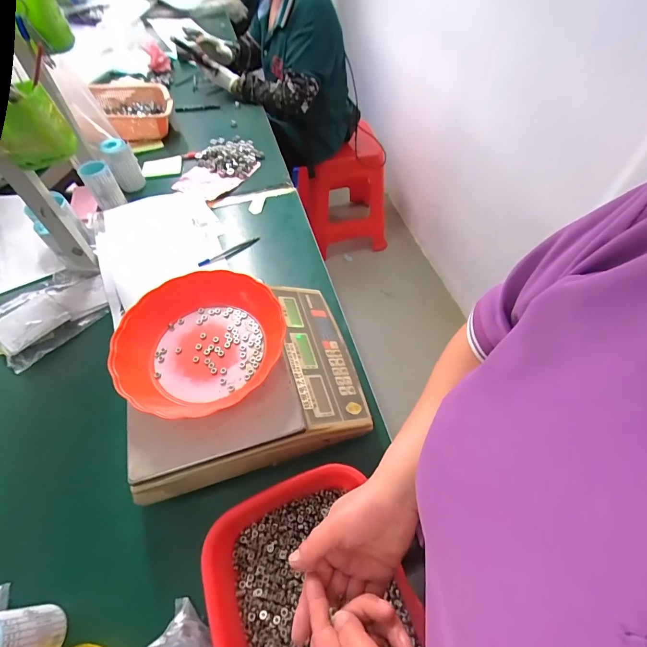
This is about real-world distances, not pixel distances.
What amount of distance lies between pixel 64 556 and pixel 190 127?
3.903ft

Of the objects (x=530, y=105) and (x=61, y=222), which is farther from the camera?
(x=61, y=222)

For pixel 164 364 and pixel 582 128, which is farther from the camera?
pixel 582 128

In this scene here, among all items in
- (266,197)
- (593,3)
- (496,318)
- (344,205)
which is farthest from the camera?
(344,205)

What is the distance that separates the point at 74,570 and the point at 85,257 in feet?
1.705

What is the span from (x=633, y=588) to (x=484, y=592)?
0.068 meters

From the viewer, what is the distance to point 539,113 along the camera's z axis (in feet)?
1.835

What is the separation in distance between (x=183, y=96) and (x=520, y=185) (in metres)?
1.209

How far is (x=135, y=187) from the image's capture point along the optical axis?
2.977 ft

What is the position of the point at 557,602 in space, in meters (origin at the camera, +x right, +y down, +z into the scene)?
(0.105, 0.126, 0.160)

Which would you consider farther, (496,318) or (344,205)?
(344,205)

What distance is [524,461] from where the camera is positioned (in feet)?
0.631

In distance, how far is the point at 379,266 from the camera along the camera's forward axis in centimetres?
171.9

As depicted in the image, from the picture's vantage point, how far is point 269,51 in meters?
1.381

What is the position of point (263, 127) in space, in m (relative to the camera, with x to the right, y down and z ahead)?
(-0.185, -0.609, 1.105)

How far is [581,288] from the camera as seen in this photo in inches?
7.77

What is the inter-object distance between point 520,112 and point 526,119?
0.030 meters

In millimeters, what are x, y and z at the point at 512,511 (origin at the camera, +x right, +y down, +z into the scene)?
(100, 100, 189)

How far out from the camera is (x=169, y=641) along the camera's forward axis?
363mm

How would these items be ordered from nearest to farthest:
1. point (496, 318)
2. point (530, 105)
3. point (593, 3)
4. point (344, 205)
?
point (496, 318) < point (593, 3) < point (530, 105) < point (344, 205)

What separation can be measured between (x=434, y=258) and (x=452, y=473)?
1593 millimetres

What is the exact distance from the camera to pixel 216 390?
0.452 metres

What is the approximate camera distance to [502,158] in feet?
2.264
